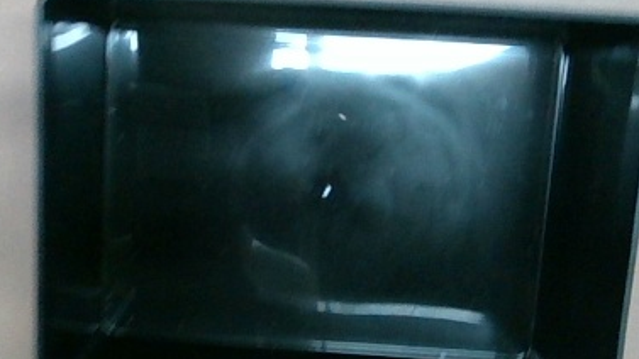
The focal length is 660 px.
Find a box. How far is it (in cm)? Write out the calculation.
Pixel: (590, 239)
Opposite edges: (40, 202), (636, 237)
Size in the image = √((636 − 40)² + (237 − 202)²) = 597 px
Physical size ≈ 33.0 cm
Distance from the camera = focal length × physical size / size in the image = 660 × 33.0 / 597 = 36.5 cm
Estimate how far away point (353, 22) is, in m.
0.41
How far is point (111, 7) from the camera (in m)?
0.39
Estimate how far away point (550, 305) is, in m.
0.43
